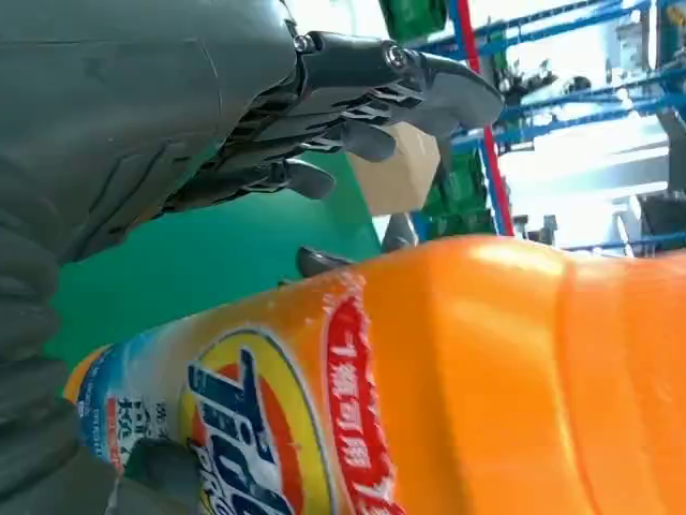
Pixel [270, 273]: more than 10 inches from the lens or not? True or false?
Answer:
true
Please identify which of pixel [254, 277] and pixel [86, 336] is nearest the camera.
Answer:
Pixel [86, 336] is nearer the lens.
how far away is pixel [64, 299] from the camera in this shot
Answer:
14.4 inches.
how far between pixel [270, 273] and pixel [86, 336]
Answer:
Approximately 10.6 inches.
